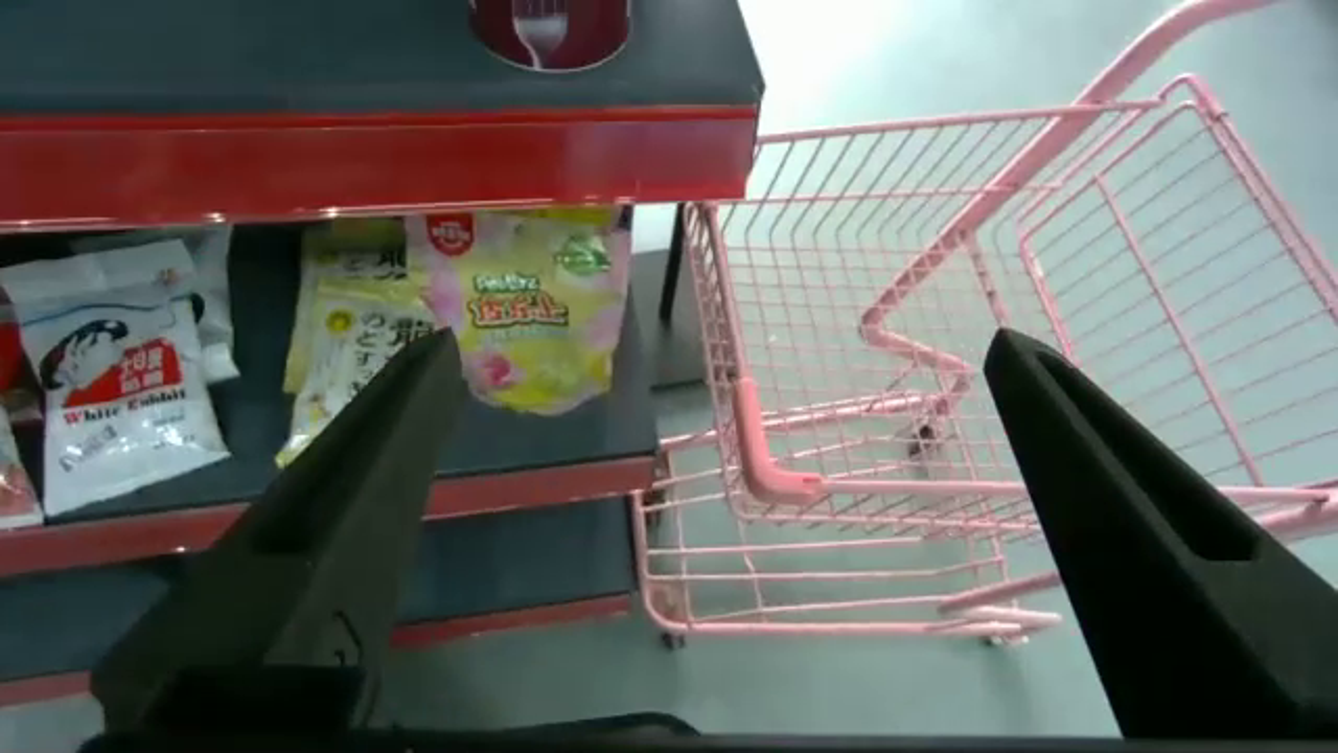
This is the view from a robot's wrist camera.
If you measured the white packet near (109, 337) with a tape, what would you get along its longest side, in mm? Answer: It's 173 mm long.
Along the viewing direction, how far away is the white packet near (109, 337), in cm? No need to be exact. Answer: Approximately 58 cm.
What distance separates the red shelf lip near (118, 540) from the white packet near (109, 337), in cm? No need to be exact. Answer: approx 17 cm
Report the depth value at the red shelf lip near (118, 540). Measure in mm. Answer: About 580 mm from the camera.
